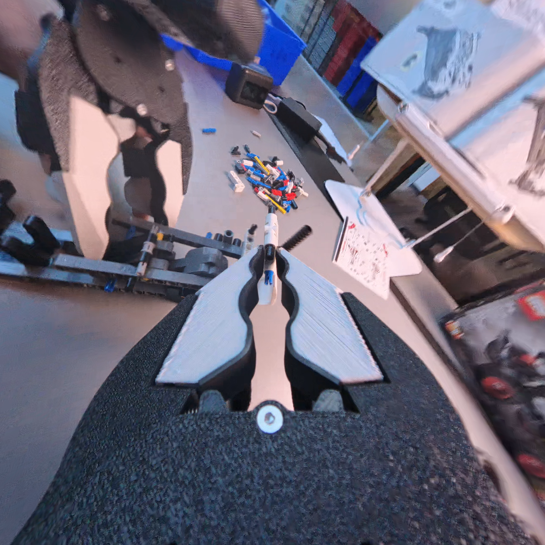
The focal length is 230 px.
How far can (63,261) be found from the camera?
0.454 ft

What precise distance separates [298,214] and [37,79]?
0.29 m

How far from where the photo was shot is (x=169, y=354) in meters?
0.07

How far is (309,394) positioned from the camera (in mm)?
74

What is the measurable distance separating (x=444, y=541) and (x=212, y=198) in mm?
300

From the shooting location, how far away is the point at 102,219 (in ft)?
0.48

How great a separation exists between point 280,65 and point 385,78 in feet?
1.17

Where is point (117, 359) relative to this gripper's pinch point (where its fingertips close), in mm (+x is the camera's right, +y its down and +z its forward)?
(-108, 75, 7)

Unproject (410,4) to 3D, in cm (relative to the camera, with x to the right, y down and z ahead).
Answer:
(181.5, -353.8, 301.7)

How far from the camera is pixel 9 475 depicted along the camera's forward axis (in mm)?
116

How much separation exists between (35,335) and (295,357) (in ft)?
0.58

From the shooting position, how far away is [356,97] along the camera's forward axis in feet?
13.30

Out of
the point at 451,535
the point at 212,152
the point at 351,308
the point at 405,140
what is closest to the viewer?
the point at 451,535

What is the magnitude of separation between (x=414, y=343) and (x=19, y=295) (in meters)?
0.42

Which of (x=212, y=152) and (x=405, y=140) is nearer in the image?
(x=212, y=152)

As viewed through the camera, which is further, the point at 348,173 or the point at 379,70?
the point at 348,173

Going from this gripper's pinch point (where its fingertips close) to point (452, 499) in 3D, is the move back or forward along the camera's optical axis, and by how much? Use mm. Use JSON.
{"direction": "back", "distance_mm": 112}

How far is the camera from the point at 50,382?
0.14 m

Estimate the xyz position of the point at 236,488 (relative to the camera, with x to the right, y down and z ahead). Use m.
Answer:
(-0.007, 0.040, 0.042)

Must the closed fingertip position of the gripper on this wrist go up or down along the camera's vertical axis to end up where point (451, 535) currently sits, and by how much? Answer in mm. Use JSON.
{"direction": "down", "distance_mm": 57}

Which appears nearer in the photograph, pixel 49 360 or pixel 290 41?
pixel 49 360

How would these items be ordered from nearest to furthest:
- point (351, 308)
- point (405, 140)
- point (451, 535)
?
1. point (451, 535)
2. point (351, 308)
3. point (405, 140)

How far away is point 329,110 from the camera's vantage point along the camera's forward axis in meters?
3.37

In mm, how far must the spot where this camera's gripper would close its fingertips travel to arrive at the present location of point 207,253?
52

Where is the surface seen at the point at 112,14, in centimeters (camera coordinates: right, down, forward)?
(-9.0, -14.5, 12.9)

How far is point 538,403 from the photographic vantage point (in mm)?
278

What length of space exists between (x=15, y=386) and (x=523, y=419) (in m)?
0.50
